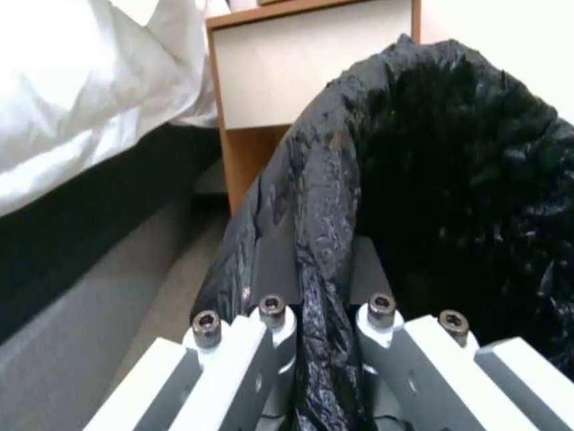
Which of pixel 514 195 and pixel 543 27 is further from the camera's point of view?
pixel 543 27

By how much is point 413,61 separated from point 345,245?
9.0 cm

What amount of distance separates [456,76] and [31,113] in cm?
39.6

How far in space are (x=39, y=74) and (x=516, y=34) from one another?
92.5cm

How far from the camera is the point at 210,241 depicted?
37.60 inches

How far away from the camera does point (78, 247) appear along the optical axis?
468 millimetres

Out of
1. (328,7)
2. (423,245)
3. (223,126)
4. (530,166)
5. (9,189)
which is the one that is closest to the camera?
(530,166)

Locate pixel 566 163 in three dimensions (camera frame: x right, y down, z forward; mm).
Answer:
(157, -22, 186)

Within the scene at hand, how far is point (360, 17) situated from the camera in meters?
0.557

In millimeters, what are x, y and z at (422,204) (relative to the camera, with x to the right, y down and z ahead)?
(85, -5, 209)

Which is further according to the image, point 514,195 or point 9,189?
point 9,189

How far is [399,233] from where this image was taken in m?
0.215

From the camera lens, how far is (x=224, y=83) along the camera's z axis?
66.4 centimetres

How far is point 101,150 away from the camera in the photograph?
442mm

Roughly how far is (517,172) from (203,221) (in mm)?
952

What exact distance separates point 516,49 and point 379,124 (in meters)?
0.836

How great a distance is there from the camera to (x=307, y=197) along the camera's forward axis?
114 millimetres

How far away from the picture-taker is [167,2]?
0.466m

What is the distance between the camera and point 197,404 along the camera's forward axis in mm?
66

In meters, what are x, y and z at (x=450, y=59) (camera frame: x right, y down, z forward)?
(0.080, -0.057, 0.163)

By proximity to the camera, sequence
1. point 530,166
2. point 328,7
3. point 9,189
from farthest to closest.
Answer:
point 328,7 > point 9,189 > point 530,166

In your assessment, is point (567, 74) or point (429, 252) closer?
point (429, 252)

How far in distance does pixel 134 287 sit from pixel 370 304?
659 millimetres
